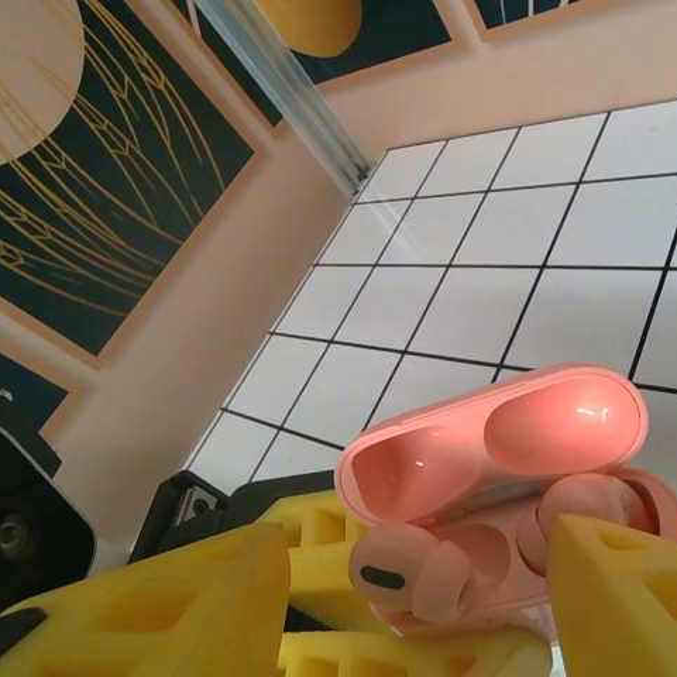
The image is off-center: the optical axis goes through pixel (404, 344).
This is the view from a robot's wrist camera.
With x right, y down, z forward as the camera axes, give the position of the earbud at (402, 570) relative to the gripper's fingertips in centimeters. -0.2, 0.4, 0.1
